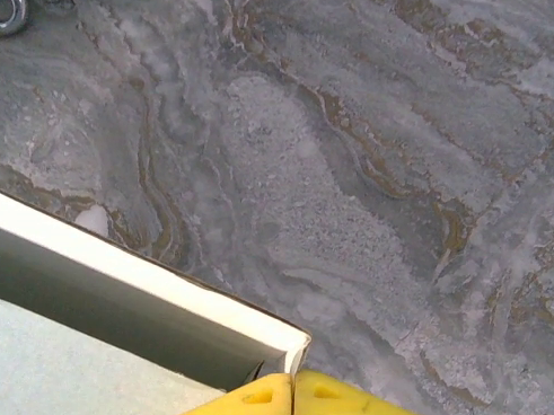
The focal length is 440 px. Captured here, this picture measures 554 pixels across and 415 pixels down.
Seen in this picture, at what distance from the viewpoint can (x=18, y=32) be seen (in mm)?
294

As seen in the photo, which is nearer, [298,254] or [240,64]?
[298,254]

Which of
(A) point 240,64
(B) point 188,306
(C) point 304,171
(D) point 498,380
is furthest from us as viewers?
(A) point 240,64

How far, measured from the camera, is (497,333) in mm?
218

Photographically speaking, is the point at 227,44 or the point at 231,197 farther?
the point at 227,44

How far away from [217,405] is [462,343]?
179 millimetres

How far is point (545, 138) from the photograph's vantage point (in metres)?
0.257

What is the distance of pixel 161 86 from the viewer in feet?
0.909

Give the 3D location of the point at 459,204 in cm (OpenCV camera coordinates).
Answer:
(10.2, -0.2, 24.4)

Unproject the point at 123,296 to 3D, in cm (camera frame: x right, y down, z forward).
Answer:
(-3.3, 1.9, 9.4)

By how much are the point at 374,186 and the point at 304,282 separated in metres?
0.068

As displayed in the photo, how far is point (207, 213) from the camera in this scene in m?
0.246

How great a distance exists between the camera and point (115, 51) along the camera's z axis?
0.287 metres

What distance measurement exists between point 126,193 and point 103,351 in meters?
0.170

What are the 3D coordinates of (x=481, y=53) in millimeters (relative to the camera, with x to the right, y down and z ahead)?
(130, -98, 280)

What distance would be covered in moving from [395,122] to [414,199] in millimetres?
50

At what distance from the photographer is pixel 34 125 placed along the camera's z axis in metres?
0.269

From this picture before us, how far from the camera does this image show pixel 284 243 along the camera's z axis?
239 millimetres

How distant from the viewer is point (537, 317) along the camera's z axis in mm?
221

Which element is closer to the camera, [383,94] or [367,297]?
[367,297]

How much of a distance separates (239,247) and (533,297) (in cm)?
15.7

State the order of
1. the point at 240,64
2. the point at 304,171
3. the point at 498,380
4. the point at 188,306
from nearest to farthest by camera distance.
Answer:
the point at 188,306, the point at 498,380, the point at 304,171, the point at 240,64

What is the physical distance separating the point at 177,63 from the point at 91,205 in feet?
0.341
